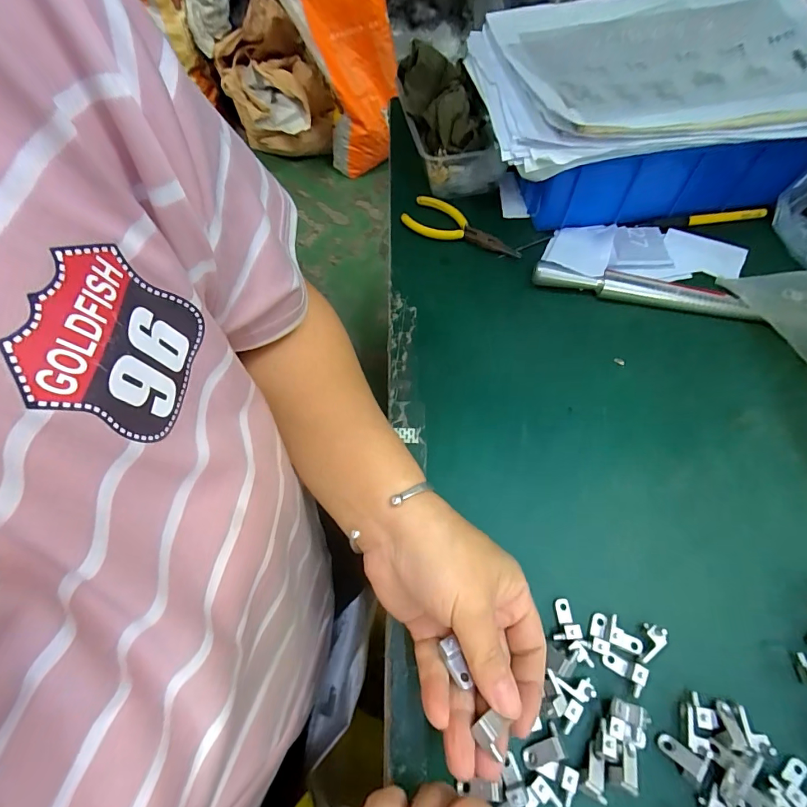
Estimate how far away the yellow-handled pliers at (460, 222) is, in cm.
43.3
